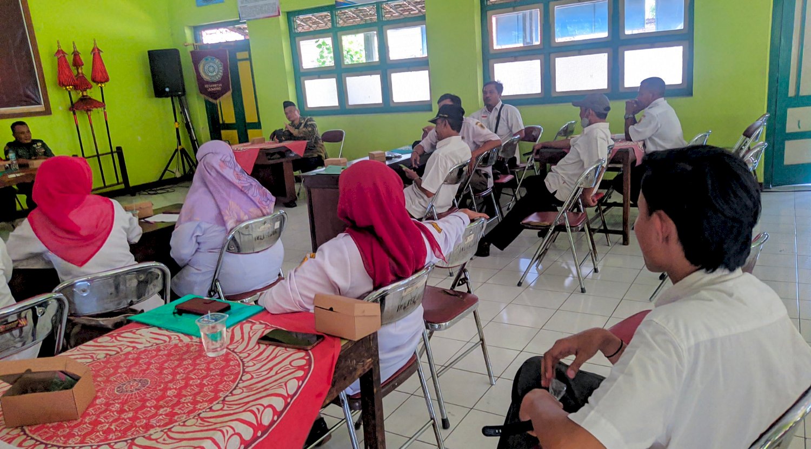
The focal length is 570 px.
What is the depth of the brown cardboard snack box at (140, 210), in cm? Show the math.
Opposite edges: (124, 209), (153, 204)
Real size ≈ 15.6 cm
Size in the image = √((153 − 124)² + (209 − 204)²) = 29 px
Distance = focal length × real size ÷ size in the image = 570 × 15.6 ÷ 29 = 306.6 cm
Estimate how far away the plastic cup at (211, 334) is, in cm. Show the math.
Opposite edges: (211, 312), (211, 357)
Real size ≈ 10.8 cm
Size in the image = 357 − 312 = 45 px
Distance = focal length × real size ÷ size in the image = 570 × 10.8 ÷ 45 = 136.8 cm
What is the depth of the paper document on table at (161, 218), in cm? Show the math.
Opposite edges: (145, 218), (178, 218)
Real size ≈ 17.5 cm
Size in the image = 178 − 145 = 33 px
Distance = focal length × real size ÷ size in the image = 570 × 17.5 ÷ 33 = 302.3 cm
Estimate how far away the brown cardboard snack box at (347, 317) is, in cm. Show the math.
Opposite edges: (313, 311), (381, 324)
Real size ≈ 17.3 cm
Size in the image = √((381 − 313)² + (324 − 311)²) = 69 px
Distance = focal length × real size ÷ size in the image = 570 × 17.3 ÷ 69 = 142.9 cm
